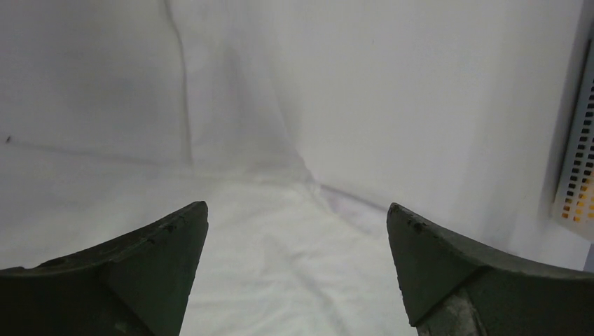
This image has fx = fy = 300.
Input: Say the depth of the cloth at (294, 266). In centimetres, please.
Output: 23.0 centimetres
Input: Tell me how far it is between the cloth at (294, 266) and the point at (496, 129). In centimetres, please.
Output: 26.6 centimetres
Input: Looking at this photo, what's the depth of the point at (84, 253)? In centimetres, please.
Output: 8.6 centimetres
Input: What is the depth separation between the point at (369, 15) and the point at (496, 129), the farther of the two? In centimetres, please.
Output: 10.5 centimetres
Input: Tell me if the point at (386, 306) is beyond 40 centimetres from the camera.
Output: No
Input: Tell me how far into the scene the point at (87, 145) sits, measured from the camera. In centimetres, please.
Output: 15.4 centimetres
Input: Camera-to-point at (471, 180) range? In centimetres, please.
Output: 31.8 centimetres
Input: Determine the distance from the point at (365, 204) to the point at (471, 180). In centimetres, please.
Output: 14.5 centimetres
